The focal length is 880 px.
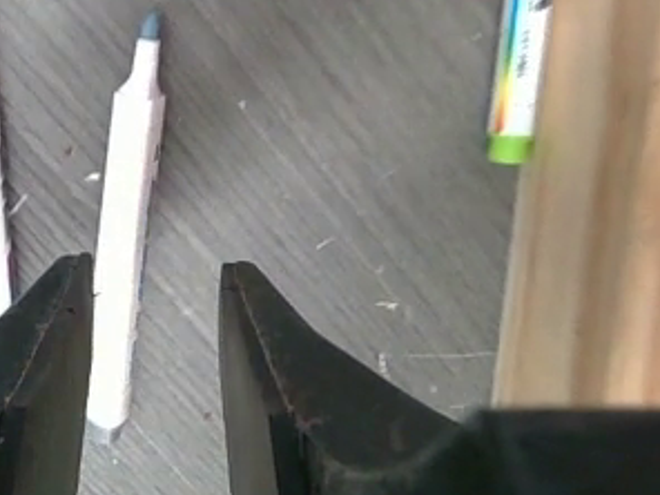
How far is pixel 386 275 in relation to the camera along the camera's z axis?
243 millimetres

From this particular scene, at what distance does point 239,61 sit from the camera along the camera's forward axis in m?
0.214

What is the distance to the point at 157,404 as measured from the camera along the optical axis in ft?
0.783

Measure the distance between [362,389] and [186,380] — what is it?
15.4 centimetres

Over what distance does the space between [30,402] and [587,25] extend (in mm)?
166

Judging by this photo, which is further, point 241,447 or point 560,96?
point 560,96

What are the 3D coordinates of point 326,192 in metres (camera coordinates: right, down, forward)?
(-0.001, -0.014, 0.231)

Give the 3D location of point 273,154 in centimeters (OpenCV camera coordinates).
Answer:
(-1.5, -2.4, 22.4)

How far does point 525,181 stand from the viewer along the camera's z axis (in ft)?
0.785

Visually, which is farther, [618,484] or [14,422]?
[14,422]

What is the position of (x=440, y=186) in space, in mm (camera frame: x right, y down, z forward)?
(28, -16, 238)

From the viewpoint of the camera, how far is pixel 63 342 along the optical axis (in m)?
0.105

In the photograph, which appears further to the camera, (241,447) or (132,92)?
(132,92)

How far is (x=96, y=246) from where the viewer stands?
0.219 m

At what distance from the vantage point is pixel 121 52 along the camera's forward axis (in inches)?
8.09

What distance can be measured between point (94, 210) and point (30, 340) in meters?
0.121

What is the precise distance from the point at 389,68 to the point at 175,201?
0.064 metres

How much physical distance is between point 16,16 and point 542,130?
0.435 ft

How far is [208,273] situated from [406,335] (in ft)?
0.191

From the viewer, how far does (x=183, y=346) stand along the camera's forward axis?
23.5 centimetres

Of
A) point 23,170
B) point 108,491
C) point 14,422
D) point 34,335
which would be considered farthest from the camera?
point 108,491

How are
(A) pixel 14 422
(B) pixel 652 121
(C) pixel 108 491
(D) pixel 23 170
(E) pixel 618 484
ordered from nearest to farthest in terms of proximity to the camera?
1. (E) pixel 618 484
2. (A) pixel 14 422
3. (B) pixel 652 121
4. (D) pixel 23 170
5. (C) pixel 108 491

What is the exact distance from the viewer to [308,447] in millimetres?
74
